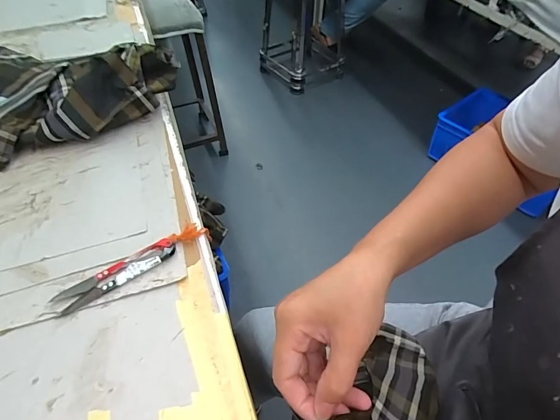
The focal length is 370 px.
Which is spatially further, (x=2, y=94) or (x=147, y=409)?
(x=2, y=94)

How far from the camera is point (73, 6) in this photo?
110.9 centimetres

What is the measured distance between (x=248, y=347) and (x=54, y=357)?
304 millimetres

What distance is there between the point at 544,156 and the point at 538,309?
0.431 ft

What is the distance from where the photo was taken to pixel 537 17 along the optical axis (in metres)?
1.012

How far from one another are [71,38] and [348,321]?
67.0cm

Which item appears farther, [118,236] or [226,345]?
[118,236]

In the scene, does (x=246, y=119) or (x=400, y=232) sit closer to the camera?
(x=400, y=232)

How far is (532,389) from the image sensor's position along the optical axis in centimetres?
22.9

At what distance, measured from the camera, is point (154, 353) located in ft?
0.929

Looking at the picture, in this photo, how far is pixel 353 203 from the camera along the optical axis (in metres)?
1.621

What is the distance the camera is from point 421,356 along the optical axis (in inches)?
14.61

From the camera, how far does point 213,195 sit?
1.449 meters

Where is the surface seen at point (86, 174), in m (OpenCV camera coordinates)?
(-0.215, -0.040, 0.412)

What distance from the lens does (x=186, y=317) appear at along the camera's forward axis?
0.302 meters

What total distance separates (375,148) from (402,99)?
351 millimetres

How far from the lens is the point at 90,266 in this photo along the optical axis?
0.335 metres

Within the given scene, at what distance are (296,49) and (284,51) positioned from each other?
67 millimetres

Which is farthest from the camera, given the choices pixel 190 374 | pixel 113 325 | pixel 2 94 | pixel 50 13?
pixel 50 13

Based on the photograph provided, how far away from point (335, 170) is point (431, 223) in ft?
4.564

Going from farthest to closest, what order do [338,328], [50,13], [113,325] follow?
[50,13]
[113,325]
[338,328]

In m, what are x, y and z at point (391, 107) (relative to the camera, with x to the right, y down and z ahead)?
(0.569, -0.521, 1.841)

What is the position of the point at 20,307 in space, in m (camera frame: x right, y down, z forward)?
(-0.217, 0.082, 0.313)
